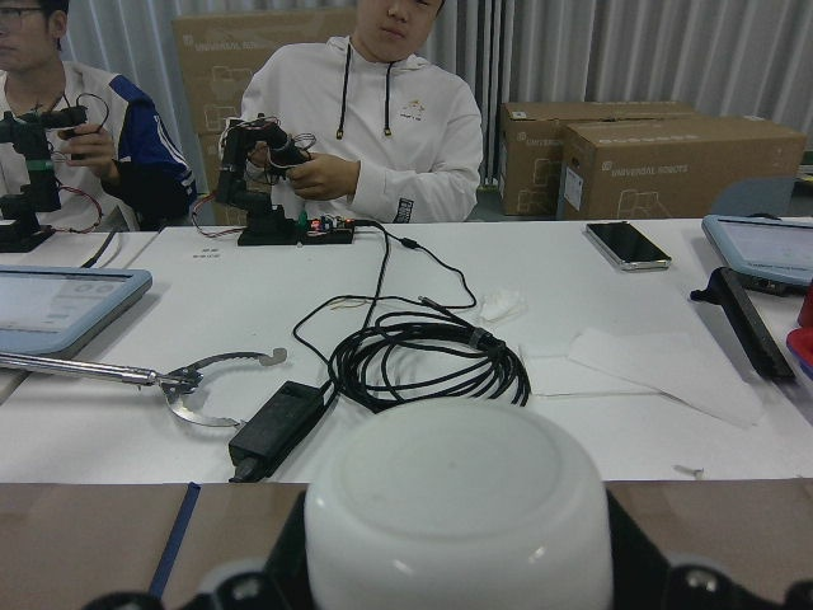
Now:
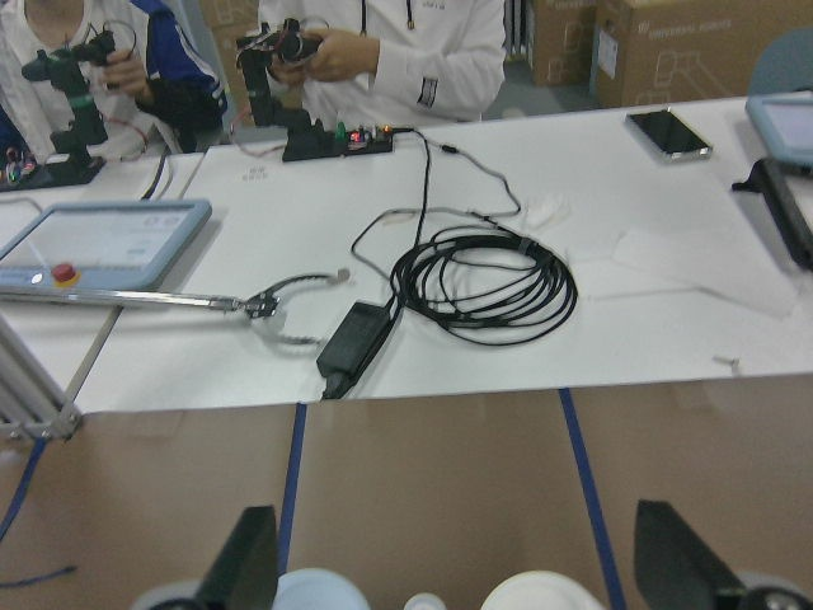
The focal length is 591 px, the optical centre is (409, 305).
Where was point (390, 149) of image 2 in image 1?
[350, 240]
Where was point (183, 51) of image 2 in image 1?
[158, 139]
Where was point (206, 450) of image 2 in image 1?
[68, 533]
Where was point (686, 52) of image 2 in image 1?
[647, 191]
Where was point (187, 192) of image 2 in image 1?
[131, 265]
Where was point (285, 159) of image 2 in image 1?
[241, 242]
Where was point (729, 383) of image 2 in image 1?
[691, 485]
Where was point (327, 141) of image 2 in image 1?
[286, 227]
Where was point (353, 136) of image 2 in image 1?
[314, 224]
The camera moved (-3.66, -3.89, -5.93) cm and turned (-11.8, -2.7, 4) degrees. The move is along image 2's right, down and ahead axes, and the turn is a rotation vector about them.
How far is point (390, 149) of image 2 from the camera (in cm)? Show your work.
In image 1: (350, 240)
Lens distortion: small
Without the rotation = (350, 240) rotated by (11.8, 2.7, -4) degrees = (367, 116)
Disparity in y = 116 − 149 = -33 px
Pixels from centre = 116 − 305 = -189 px
Depth = (focal length × move down − pixels from centre × move ahead) / disparity = (591 × (-3.89) − (-189) × (-5.93)) / (-33) = (-2298.99 − 1120.77) / (-33) = -3419.76 / (-33) = 103.6 cm
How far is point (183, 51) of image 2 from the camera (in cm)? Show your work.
In image 1: (158, 139)
Lens distortion: small
Without the rotation = (158, 139) rotated by (11.8, 2.7, -4) degrees = (156, 21)
Disparity in y = 21 − 51 = -30 px
Pixels from centre = 21 − 305 = -284 px
Depth = (focal length × move down − pixels from centre × move ahead) / disparity = (591 × (-3.89) − (-284) × (-5.93)) / (-30) = (-2298.99 − 1684.12) / (-30) = -3983.11 / (-30) = 132.8 cm
